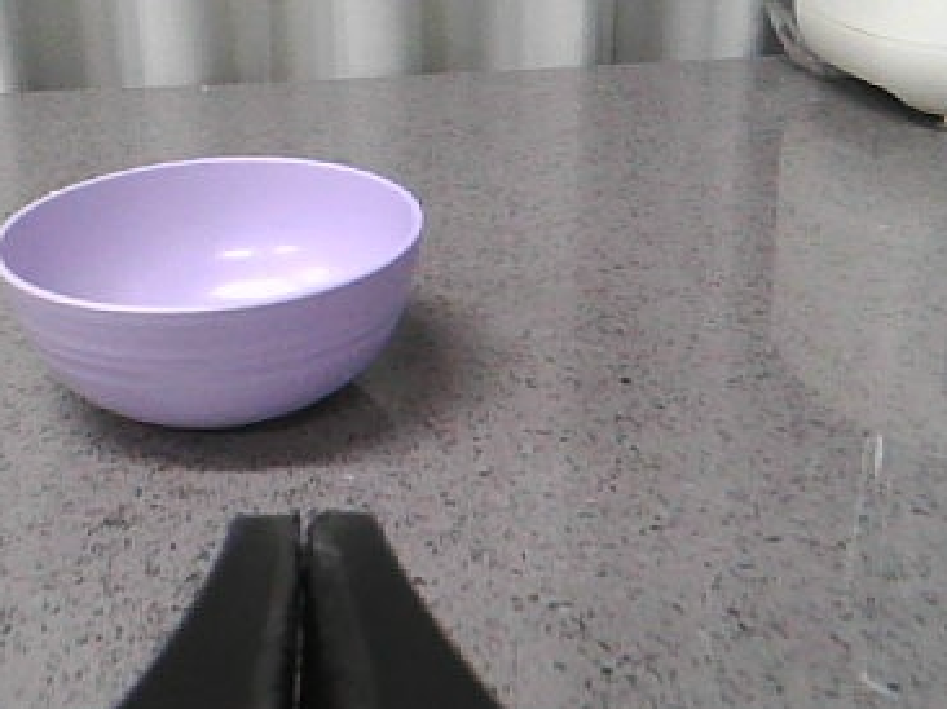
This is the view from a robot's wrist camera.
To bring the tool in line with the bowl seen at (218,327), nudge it left.
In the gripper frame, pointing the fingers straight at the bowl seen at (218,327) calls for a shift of 0.8 inches left and 2.4 inches down.
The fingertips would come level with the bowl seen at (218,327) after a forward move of 8.2 inches.
